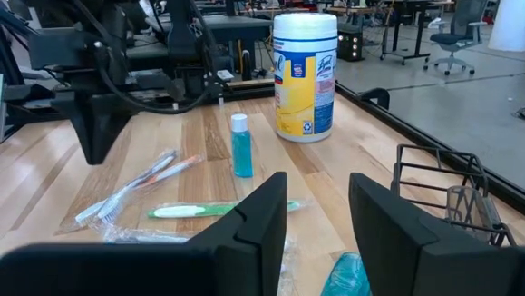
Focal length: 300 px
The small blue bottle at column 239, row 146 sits 32.2cm from the gripper's fingertips.
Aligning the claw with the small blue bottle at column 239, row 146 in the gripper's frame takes 8.3cm left and 11.0cm down.
